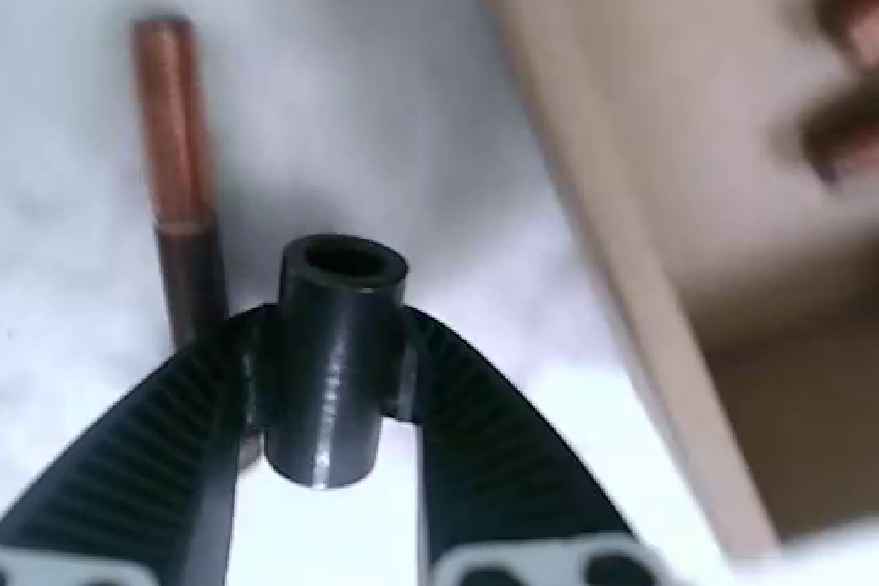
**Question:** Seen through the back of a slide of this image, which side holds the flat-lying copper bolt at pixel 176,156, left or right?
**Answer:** right

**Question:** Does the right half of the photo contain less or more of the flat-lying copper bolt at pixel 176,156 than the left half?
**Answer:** less

